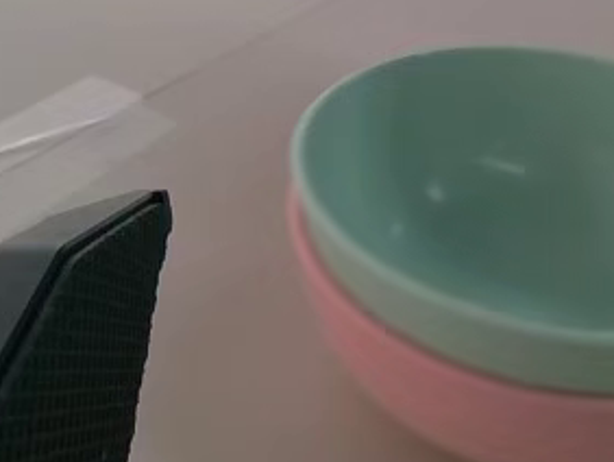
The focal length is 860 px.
Prompt: Give the pixel coordinates of a pink bowl.
Response: (x=527, y=406)

Prompt: Can you see whether the surface at (x=22, y=199) or the surface at (x=490, y=236) is farther from the camera?
Response: surface at (x=22, y=199)

Prompt: Which of the surface at (x=558, y=195) and the surface at (x=57, y=3) is the camera farther from?
Response: surface at (x=57, y=3)

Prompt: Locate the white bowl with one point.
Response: Can't see any white bowl.

